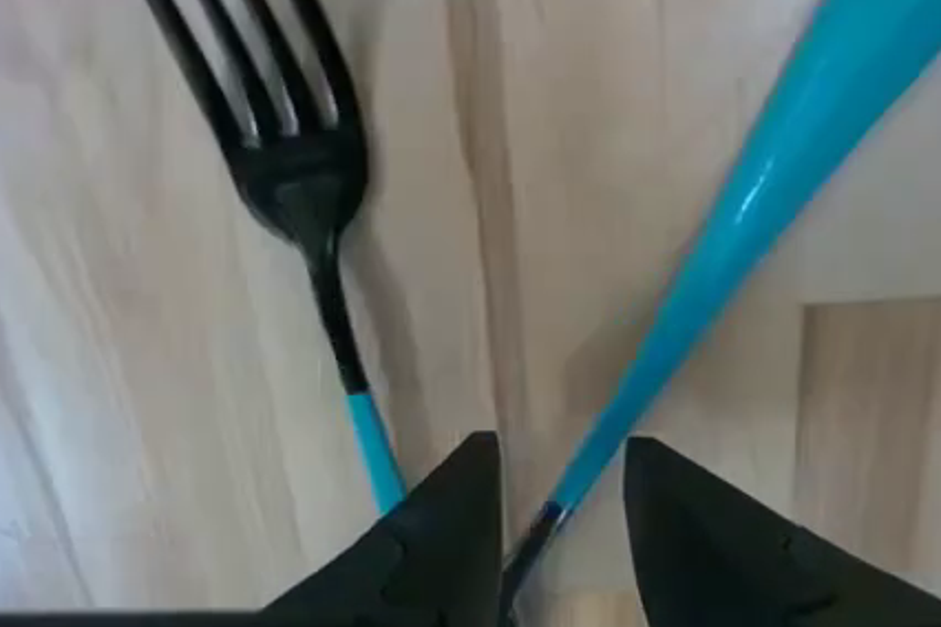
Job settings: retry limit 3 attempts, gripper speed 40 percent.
Operator: How far away is the teal-handled utensil @ column 794, row 146 from the hand's fingertips? Reply in plain English.
Robot: 5.7 centimetres, roughly.
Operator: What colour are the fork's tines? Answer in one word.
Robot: Black
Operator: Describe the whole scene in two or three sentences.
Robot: A black fork with a blue handle lies on a pale wooden surface, beside a second utensil whose glossy blue handle runs up to the top right corner. Two dark gripper fingers reach in from the bottom edge, near the spot where the second utensil's handle turns black.
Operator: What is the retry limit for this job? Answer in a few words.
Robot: 3 attempts
Operator: how far do I still have to push forward to be even with the handle @ column 849, row 47
Reply in plain English.
Robot: About 0.9 centimetres.
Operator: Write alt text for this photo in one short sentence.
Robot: Dark gripper fingers close to two blue-and-black utensils on a light wooden surface.
